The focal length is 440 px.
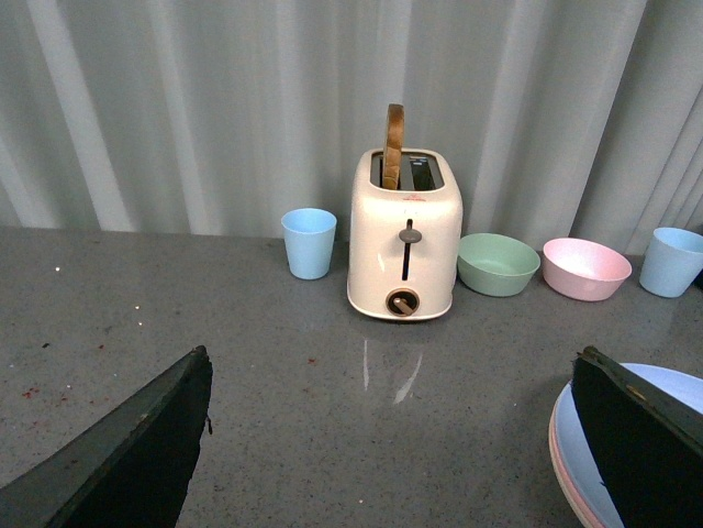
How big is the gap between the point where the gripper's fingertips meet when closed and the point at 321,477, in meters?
0.319

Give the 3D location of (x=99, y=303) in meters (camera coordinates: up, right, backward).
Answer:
(-0.043, -0.335, -0.580)

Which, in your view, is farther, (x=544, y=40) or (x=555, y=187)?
(x=555, y=187)

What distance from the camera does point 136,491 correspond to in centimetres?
7.1

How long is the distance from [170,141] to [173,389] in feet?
2.238

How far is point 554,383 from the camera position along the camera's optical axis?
0.483 m

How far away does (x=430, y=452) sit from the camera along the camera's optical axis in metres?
0.402

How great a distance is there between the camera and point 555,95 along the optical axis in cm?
60.9

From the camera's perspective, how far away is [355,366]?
49.6 cm

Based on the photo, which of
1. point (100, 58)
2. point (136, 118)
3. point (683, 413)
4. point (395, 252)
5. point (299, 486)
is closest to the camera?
point (683, 413)

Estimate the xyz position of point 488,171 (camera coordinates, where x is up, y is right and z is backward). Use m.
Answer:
(0.151, 0.208, -0.663)

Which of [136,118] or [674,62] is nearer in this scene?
[674,62]

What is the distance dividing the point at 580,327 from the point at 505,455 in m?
0.251

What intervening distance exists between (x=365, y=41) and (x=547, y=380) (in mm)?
486

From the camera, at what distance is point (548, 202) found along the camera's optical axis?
2.223ft

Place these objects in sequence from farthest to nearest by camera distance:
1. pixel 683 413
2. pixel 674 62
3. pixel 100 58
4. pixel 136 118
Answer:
pixel 136 118 → pixel 100 58 → pixel 674 62 → pixel 683 413

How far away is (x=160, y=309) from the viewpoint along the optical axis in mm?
573

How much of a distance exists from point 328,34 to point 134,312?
452 mm

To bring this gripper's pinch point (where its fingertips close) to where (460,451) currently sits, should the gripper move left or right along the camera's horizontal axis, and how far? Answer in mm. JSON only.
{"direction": "right", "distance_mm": 93}

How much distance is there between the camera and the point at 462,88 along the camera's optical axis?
62.7cm

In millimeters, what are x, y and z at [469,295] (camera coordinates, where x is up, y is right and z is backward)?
(-35, 169, -625)

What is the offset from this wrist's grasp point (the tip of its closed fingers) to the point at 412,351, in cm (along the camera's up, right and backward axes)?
(-7.5, 6.4, -42.0)

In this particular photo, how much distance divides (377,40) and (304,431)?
0.493 m

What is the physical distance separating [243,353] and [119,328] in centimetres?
16.7

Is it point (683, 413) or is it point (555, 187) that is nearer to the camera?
point (683, 413)

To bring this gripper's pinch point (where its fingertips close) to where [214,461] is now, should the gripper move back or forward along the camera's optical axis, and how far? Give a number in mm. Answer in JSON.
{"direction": "forward", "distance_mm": 285}

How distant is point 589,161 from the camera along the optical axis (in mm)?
635
